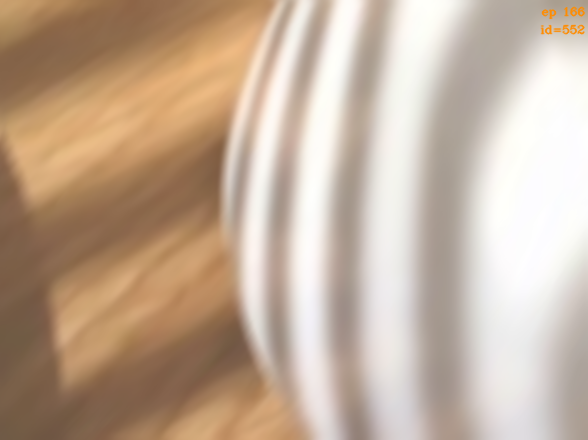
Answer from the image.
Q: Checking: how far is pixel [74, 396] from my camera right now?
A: 15.5 centimetres.
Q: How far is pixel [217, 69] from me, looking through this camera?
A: 16.0 centimetres.
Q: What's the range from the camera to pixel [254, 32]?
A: 16.1 centimetres.
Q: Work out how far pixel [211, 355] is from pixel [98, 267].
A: 1.9 centimetres.
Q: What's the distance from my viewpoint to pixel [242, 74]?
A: 16.0 centimetres.
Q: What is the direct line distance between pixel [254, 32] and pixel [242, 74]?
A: 0.6 centimetres.
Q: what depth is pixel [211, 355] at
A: 15.9 centimetres.
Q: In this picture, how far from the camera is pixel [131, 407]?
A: 15.7 centimetres.
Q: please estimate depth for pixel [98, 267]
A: 15.6 centimetres.
